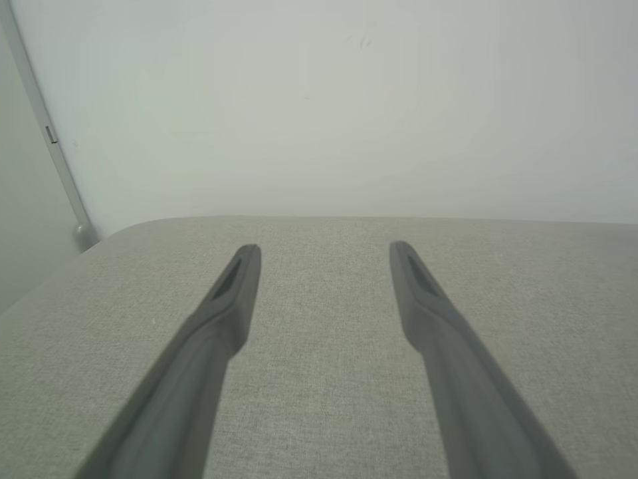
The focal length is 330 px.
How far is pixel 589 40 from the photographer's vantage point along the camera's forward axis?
49.8 cm

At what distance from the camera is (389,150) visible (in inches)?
25.12

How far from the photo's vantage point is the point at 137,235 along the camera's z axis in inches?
19.83

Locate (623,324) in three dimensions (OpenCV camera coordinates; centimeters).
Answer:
(27.3, 7.8, 26.7)

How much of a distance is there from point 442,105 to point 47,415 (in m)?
0.67

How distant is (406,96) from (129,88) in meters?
0.55

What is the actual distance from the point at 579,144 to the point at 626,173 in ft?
0.42

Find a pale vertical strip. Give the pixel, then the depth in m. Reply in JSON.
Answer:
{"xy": [47, 128], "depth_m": 0.713}

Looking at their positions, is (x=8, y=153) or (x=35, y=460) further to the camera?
(x=8, y=153)

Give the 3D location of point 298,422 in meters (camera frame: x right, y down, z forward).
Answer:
(-0.014, 0.124, 0.224)

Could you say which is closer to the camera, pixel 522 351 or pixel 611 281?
pixel 522 351

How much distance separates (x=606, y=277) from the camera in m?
0.33

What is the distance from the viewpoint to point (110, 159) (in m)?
0.75

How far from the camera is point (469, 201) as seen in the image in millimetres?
664

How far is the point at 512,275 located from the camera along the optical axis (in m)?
0.34

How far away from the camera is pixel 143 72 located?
0.64m

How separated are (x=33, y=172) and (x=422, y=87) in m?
0.81

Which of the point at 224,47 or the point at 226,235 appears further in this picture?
the point at 224,47
